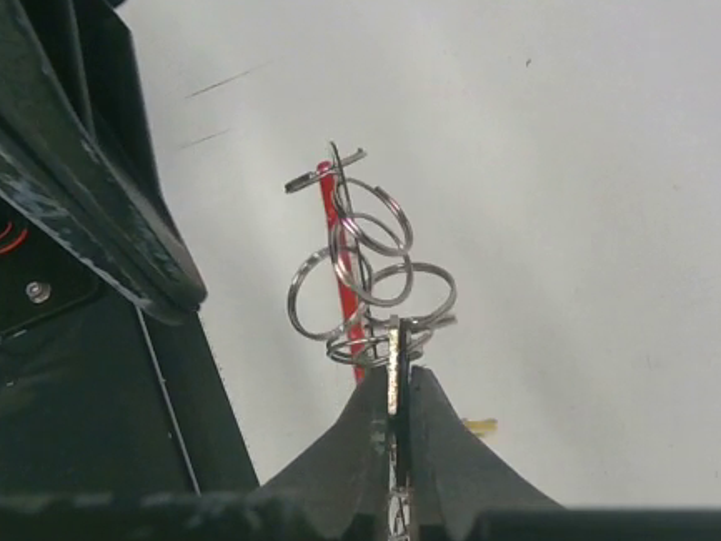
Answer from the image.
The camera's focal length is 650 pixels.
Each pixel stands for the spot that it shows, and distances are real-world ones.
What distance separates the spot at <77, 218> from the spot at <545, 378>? 29.0 cm.
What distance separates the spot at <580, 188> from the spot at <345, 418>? 34.1 cm.
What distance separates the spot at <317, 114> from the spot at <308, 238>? 9.7 cm.
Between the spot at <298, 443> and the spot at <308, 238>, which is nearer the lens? The spot at <298, 443>.
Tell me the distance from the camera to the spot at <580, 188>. 40.9 cm.
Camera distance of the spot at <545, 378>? 35.9 cm.
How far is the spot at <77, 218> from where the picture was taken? 12.5 cm.
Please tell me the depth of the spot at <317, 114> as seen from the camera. 45.7 cm.
